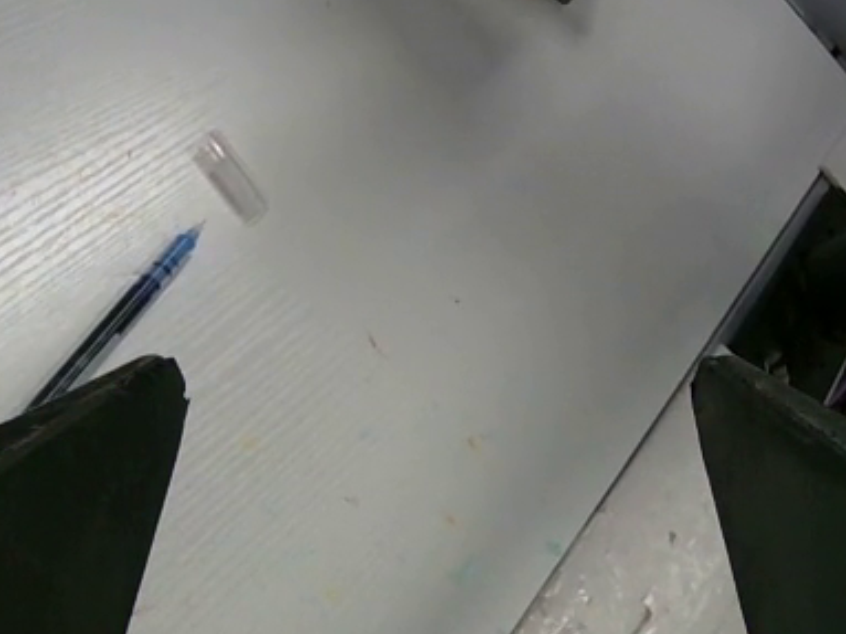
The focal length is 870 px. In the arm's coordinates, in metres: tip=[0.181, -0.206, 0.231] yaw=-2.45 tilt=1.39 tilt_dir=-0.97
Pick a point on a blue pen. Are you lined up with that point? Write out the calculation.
Blue pen: at (118, 321)
Going straight down, the gripper lands at: (176, 562)
Error right in the image ≈ -0.038 m
Error up in the image ≈ 0.090 m
Image right, in the arm's axes = (cos(yaw), sin(yaw)) = (cos(-2.45), sin(-2.45)) = (-0.770, -0.638)
Image up, in the arm's axes = (-sin(yaw), cos(yaw)) = (0.638, -0.770)
Move = error right × image right + error up × image up = -0.038 × (-0.770, -0.638) + 0.090 × (0.638, -0.770) = (0.087, -0.045) m
Target = tip + move = (0.181, -0.206) + (0.087, -0.045) = (0.268, -0.251) m
Distance to move = √(0.087² + (-0.045)²) = 0.098 m
Lined up (within 0.02 m)? 0.098 ≥ 0.02, so no
